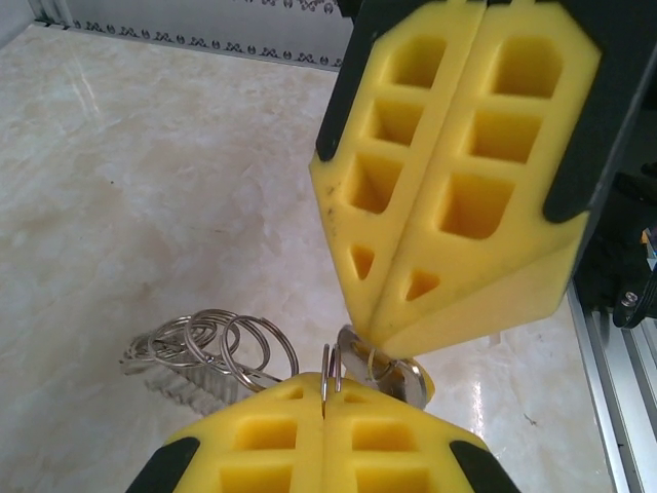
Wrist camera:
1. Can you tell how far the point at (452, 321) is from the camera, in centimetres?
7.1 centimetres.
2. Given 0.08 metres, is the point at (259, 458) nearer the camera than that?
Yes.
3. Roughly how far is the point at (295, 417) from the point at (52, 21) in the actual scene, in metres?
0.811 metres.
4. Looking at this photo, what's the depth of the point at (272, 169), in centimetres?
43.1 centimetres.
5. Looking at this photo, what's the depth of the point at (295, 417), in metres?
0.072 metres.
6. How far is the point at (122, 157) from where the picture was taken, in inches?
16.8 inches.
